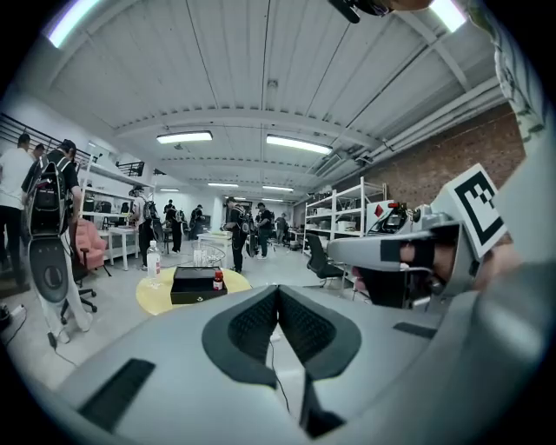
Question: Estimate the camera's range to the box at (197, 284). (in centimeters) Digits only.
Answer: 55.7

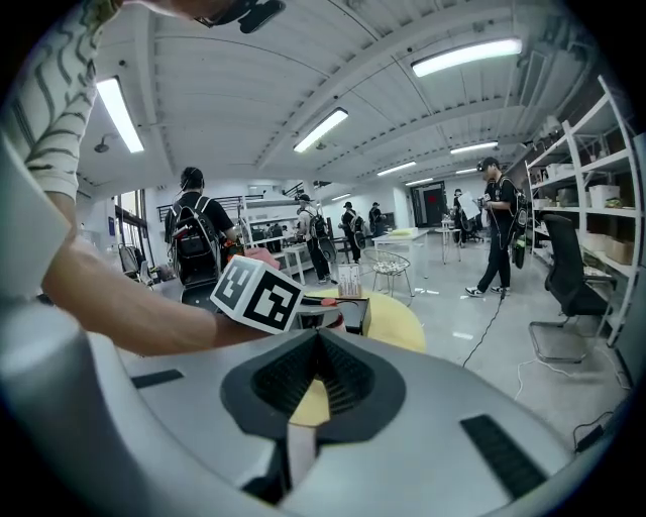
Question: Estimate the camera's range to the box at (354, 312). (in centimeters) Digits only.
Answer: 42.3

